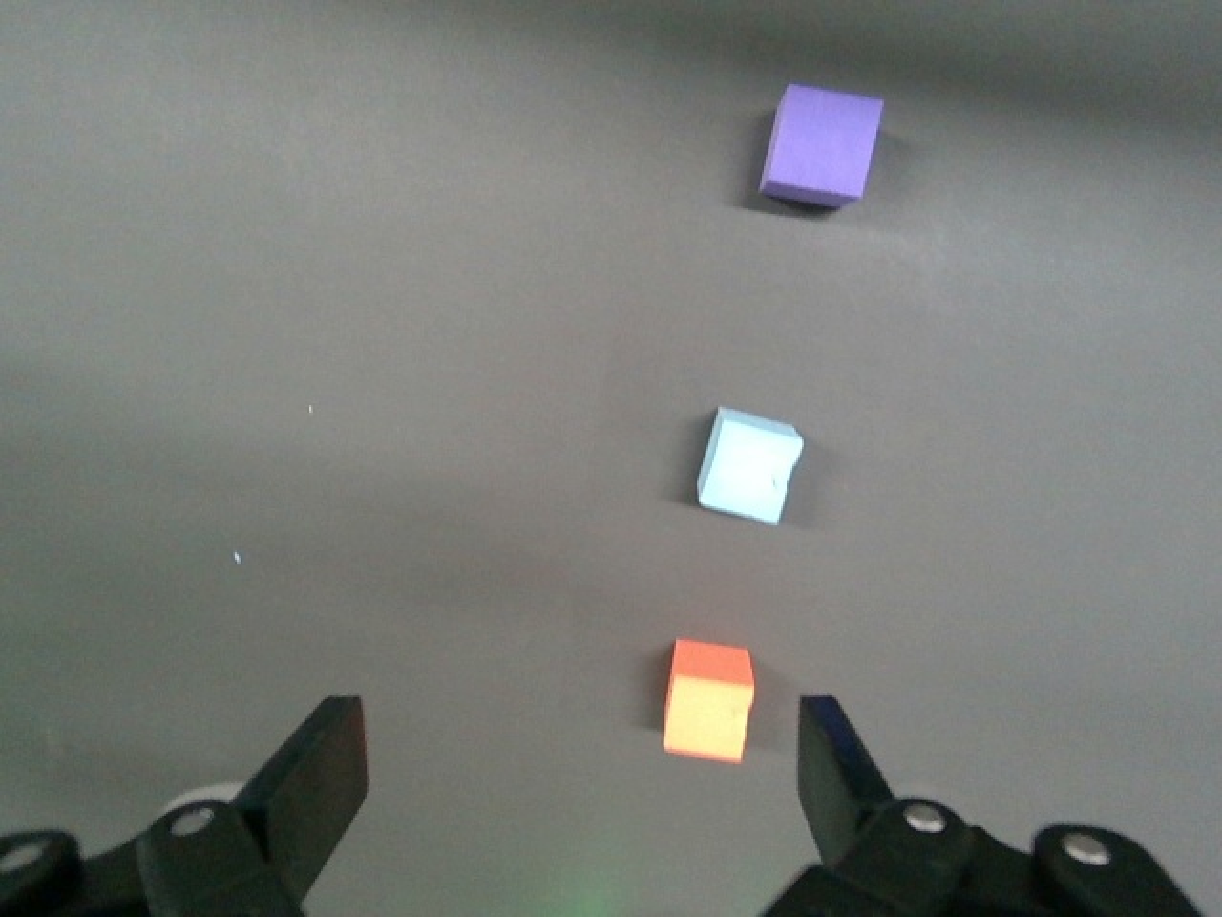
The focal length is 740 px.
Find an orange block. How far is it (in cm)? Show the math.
Pixel: (711, 696)
Edge pixels: (701, 758), (717, 644)
Size in pixels = √((717 − 701)² + (758 − 644)²) = 115 px
Real size ≈ 8.8 cm
Depth = focal length × real size / size in pixels = 740 × 8.8 / 115 = 56.6 cm
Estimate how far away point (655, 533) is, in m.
0.596
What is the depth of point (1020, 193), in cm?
52.3
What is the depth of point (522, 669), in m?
0.630
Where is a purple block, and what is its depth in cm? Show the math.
Pixel: (821, 148)
Edge pixels: (772, 137), (869, 156)
Size in pixels = √((869 − 772)² + (156 − 137)²) = 99 px
Real size ≈ 6.4 cm
Depth = focal length × real size / size in pixels = 740 × 6.4 / 99 = 47.8 cm
